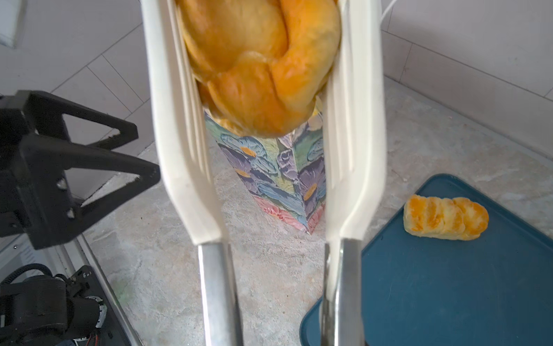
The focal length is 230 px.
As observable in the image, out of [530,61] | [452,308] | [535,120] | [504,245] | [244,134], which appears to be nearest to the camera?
[244,134]

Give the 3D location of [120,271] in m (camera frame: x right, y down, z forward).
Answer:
(-0.316, 0.188, 0.464)

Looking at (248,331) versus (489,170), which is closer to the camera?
(248,331)

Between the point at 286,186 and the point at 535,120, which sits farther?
the point at 535,120

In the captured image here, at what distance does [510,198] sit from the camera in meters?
0.386

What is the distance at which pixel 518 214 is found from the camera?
1.221 feet

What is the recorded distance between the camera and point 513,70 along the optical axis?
0.400 metres

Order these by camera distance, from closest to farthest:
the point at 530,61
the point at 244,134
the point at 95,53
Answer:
the point at 244,134, the point at 530,61, the point at 95,53

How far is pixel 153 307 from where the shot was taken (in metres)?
0.417

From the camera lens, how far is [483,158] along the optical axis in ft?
1.407

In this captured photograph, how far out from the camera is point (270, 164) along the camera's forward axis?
0.887 feet

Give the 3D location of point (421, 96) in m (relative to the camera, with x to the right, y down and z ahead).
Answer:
(0.315, -0.151, 0.521)

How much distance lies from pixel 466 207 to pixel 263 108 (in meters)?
0.398

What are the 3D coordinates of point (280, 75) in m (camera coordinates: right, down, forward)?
(0.001, -0.032, 0.088)

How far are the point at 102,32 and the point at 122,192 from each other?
47.7 centimetres

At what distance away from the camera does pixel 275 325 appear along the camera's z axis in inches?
14.29

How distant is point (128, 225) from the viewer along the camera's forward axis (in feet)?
1.683

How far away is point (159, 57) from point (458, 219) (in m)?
0.419

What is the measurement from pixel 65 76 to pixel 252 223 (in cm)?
46.2

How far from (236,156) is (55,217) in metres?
0.182

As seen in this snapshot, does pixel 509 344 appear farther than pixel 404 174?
No

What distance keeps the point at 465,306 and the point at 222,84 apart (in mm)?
436

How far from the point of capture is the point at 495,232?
36.1 cm
